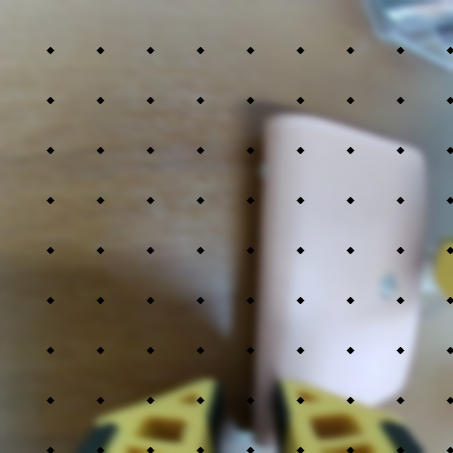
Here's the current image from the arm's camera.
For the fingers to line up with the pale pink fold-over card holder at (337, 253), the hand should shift 0.9 inches right.
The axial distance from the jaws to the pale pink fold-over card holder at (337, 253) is 0.9 inches.
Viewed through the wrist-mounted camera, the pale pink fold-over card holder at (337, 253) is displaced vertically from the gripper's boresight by 1.3 inches up.
